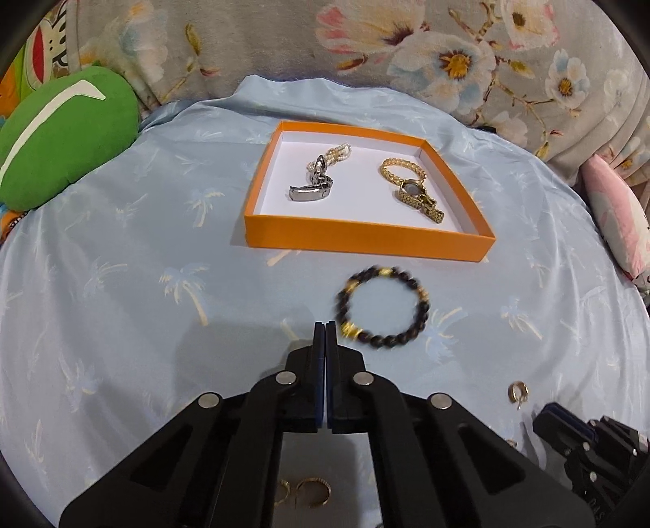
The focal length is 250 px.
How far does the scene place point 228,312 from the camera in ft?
0.475

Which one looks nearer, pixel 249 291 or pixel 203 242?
pixel 249 291

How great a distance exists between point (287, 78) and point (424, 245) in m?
0.396

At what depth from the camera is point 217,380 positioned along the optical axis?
116mm

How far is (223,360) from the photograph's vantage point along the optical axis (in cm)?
12.4

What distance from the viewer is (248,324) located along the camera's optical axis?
0.141 metres

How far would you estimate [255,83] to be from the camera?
32.4 centimetres

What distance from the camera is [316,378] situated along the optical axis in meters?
0.080

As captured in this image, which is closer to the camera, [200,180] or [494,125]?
[200,180]

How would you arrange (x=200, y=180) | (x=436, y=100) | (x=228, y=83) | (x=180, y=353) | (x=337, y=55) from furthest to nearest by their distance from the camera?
1. (x=436, y=100)
2. (x=228, y=83)
3. (x=337, y=55)
4. (x=200, y=180)
5. (x=180, y=353)

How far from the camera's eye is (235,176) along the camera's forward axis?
24.2 cm

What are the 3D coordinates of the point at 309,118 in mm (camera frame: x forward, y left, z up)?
(327, 23, 215)

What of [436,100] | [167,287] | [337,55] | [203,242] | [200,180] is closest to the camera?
[167,287]

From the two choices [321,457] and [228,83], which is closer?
[321,457]

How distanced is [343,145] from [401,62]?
0.253 m

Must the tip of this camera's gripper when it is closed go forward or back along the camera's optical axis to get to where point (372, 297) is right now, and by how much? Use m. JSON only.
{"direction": "forward", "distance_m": 0.035}

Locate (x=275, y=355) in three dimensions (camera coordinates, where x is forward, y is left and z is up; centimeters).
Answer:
(13.1, 2.8, -5.1)

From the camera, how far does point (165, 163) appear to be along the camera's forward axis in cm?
24.0

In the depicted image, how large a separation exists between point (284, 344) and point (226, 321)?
38mm

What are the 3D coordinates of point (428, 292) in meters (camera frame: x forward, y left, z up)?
(0.173, -0.076, -0.021)

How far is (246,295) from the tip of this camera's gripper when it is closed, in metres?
0.057

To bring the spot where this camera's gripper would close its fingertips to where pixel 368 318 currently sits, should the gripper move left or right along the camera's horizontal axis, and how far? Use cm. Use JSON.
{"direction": "right", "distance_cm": 2.8}

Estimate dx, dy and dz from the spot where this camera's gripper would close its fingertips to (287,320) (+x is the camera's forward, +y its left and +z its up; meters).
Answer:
(0.016, 0.022, 0.001)

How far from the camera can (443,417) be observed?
0.055 metres

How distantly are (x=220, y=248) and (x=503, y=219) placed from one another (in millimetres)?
316

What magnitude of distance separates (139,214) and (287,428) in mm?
233

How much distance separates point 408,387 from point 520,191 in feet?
1.228
